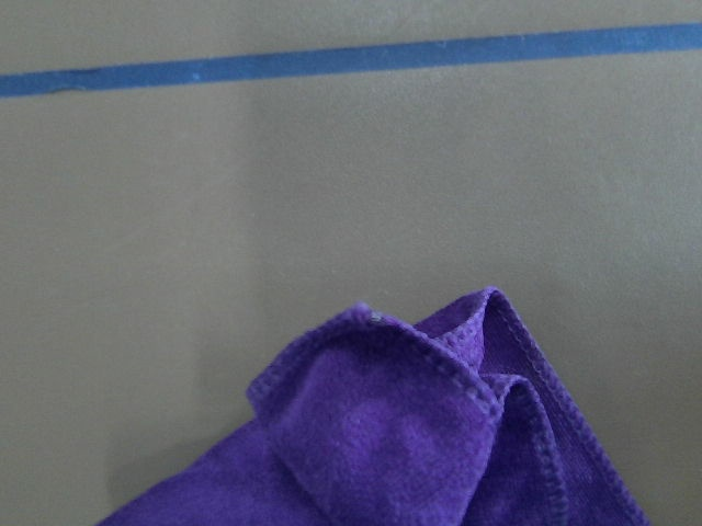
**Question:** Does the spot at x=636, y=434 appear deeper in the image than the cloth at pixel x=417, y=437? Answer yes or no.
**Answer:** Yes.

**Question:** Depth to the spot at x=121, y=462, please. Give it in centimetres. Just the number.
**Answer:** 19

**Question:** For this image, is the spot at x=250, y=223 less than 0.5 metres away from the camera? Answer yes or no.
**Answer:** Yes.

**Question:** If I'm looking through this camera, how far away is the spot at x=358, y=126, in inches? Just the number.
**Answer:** 8

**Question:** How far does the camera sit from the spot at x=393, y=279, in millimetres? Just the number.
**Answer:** 189

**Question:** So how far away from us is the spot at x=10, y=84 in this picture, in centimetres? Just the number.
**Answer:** 21

